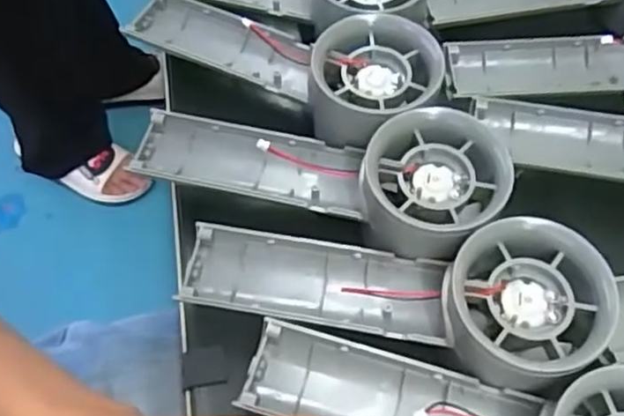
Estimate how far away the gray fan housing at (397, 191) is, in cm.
28.8
